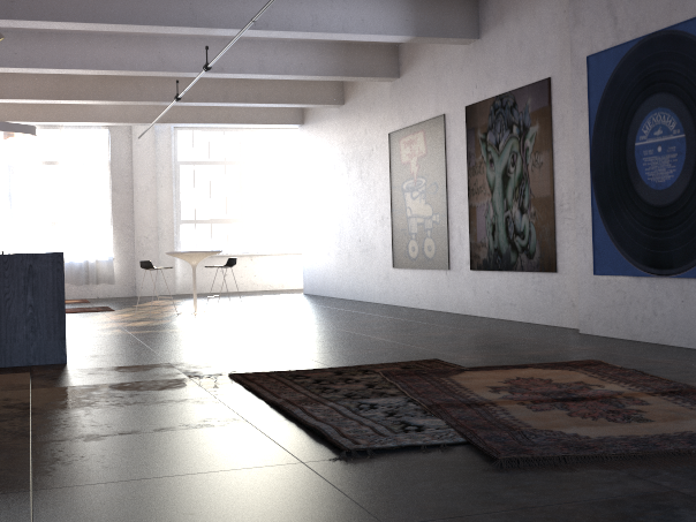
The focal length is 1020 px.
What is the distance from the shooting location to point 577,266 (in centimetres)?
1007

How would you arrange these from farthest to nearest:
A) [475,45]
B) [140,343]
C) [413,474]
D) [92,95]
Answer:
[92,95]
[475,45]
[140,343]
[413,474]

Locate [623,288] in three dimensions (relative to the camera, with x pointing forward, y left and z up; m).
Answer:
(9.29, -2.54, -0.25)

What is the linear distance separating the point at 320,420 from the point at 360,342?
4.52m

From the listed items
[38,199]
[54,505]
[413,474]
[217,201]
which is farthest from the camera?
[217,201]

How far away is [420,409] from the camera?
565cm

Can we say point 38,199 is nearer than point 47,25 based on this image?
No

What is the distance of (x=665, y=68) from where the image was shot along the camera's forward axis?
852 cm

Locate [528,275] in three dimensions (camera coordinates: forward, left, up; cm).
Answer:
(1158, -206, -17)

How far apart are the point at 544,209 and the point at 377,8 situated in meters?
3.24

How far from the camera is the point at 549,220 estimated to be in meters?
11.1

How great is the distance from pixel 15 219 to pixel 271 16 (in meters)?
11.9

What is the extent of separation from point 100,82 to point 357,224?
488 centimetres

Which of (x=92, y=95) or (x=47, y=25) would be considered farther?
(x=92, y=95)

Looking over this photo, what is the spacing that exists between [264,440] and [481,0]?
29.0 ft

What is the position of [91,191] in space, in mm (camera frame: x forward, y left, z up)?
(22319, 5548, 1503)

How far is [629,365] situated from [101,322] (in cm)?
884

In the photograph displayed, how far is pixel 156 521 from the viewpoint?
140 inches

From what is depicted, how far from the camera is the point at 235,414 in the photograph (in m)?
5.81

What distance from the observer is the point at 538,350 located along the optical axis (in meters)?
8.57

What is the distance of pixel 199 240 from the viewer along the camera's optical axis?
23317 mm

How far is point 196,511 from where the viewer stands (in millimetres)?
3672
